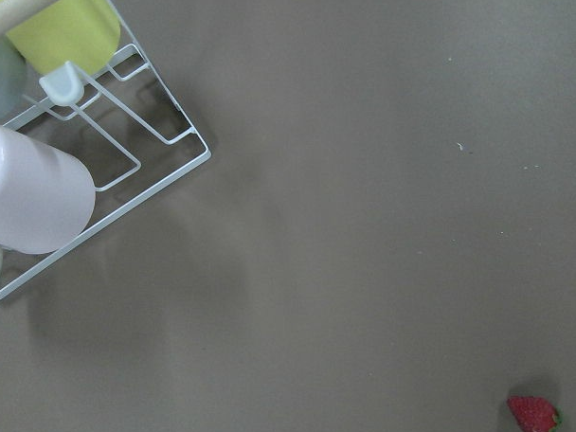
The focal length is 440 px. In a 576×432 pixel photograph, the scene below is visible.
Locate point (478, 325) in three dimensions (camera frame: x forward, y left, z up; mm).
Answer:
(365, -159, -91)

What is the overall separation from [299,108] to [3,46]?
234 mm

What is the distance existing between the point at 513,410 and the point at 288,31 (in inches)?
15.09

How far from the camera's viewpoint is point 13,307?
378 mm

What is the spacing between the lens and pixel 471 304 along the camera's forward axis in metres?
0.37

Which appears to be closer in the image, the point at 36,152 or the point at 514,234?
the point at 36,152

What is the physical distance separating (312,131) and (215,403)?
24.8 cm

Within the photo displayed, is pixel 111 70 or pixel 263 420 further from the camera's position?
pixel 111 70

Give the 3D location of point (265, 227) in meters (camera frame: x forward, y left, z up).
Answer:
(0.387, 0.020, -0.010)

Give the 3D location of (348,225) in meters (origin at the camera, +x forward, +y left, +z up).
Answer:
(0.385, -0.053, -0.008)

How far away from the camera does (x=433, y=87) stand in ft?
1.34

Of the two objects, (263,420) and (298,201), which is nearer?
(263,420)

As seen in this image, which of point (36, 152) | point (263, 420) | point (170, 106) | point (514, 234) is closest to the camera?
point (36, 152)

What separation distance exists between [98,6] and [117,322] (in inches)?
9.63

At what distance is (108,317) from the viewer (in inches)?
14.74

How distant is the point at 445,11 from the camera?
0.43 metres

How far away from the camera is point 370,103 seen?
0.41 m

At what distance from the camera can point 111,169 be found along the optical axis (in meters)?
0.40

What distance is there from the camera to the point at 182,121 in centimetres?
40.8

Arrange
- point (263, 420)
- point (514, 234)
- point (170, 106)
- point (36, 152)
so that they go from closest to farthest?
point (36, 152), point (263, 420), point (514, 234), point (170, 106)

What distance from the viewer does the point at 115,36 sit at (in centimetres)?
32.9

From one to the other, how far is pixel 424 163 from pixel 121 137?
0.28 meters

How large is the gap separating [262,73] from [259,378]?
27.4 cm
